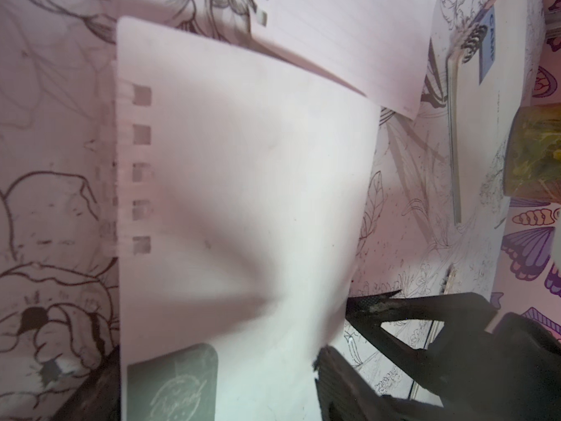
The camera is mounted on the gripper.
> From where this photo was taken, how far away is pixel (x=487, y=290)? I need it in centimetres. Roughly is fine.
59
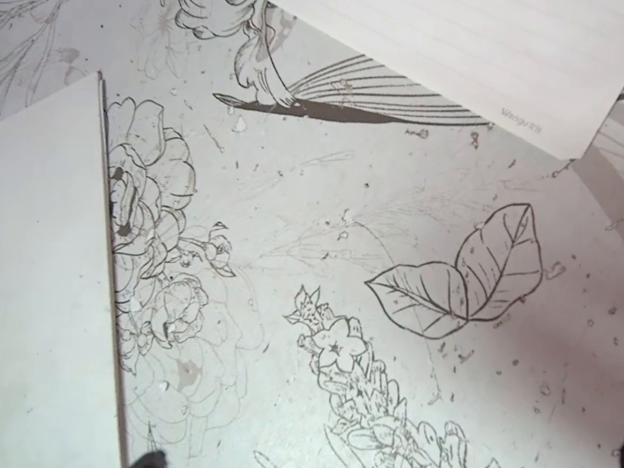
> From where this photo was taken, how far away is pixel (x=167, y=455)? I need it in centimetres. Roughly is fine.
22
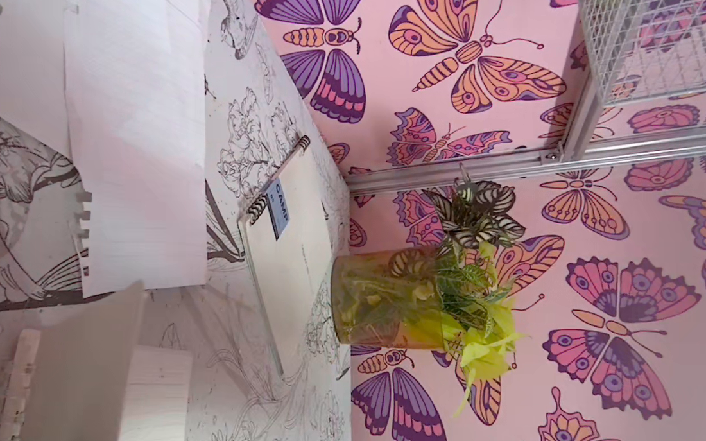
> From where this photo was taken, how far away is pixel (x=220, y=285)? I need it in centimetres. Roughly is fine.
35
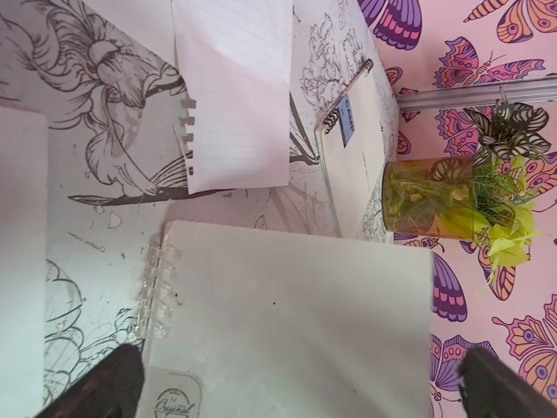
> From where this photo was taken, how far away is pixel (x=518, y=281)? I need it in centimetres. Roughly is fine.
65
